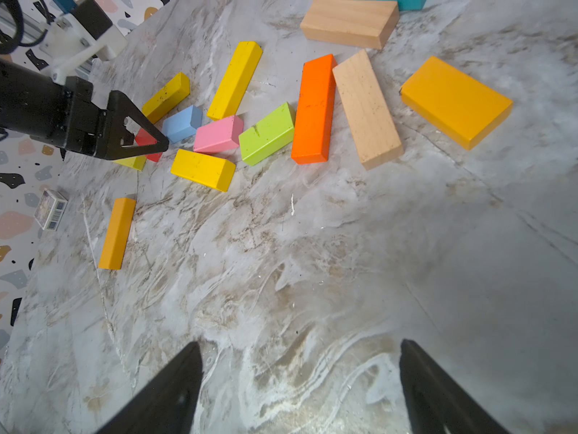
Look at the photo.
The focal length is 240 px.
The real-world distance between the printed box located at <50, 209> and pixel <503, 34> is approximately 684 mm.
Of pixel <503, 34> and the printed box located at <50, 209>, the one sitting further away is the printed box located at <50, 209>.
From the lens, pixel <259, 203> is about 232 mm away.
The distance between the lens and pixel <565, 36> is 134 mm.
